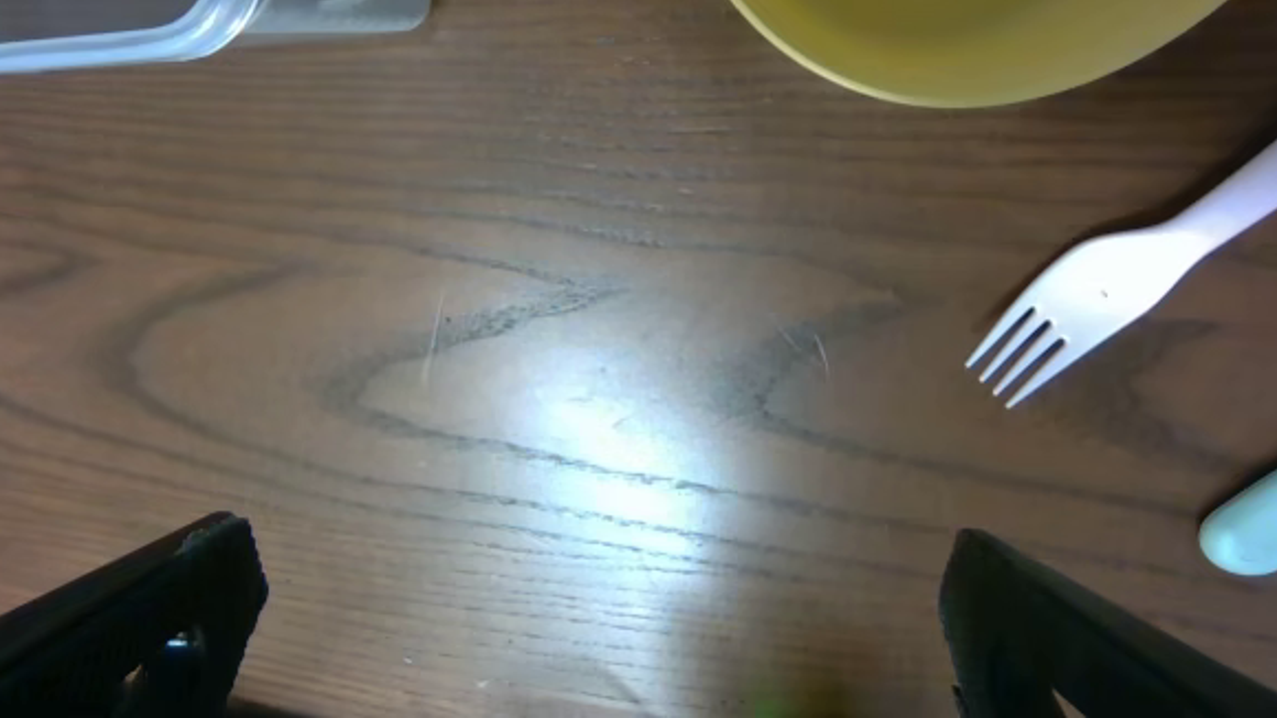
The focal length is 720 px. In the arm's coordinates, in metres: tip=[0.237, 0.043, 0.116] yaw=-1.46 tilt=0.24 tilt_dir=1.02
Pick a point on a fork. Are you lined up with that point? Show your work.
Fork: at (1104, 285)
Going straight down, the gripper lands at: (673, 316)
Error right in the image ≈ 0.114 m
Error up in the image ≈ 0.018 m
Image right, in the arm's axes = (cos(yaw), sin(yaw)) = (cos(-1.46), sin(-1.46)) = (0.111, -0.994)
Image up, in the arm's axes = (-sin(yaw), cos(yaw)) = (0.994, 0.111)
Move = error right · image right + error up · image up = 0.114 · (0.111, -0.994) + 0.018 · (0.994, 0.111) = (0.031, -0.111) m
New position = tip + move = (0.237, 0.043) + (0.031, -0.111) = (0.268, -0.068) m
Length of the move = √(0.031² + (-0.111)²) = 0.115 m
Lined up (within 0.02 m)? 0.115 ≥ 0.02, so no
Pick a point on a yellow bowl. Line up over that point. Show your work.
Yellow bowl: at (941, 14)
Going straight down, the gripper lands at: (673, 316)
Error right in the image ≈ 0.065 m
Error up in the image ≈ 0.084 m
Image right, in the arm's axes = (cos(yaw), sin(yaw)) = (cos(-1.46), sin(-1.46)) = (0.111, -0.994)
Image up, in the arm's axes = (-sin(yaw), cos(yaw)) = (0.994, 0.111)
Move = error right · image right + error up · image up = 0.065 · (0.111, -0.994) + 0.084 · (0.994, 0.111) = (0.091, -0.055) m
New position = tip + move = (0.237, 0.043) + (0.091, -0.055) = (0.328, -0.012) m
Length of the move = √(0.091² + (-0.055)²) = 0.106 m
Already lined up (within 0.02 m)? 0.106 ≥ 0.02, so no
